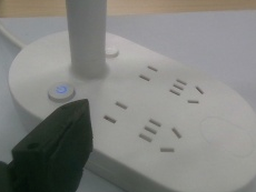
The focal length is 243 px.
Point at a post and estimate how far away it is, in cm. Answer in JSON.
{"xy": [86, 19], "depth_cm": 13.2}
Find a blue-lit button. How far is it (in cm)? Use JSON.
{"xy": [60, 91], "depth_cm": 14.8}
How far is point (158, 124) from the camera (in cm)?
14.8
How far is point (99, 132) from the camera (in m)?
0.137
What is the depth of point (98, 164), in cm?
13.9
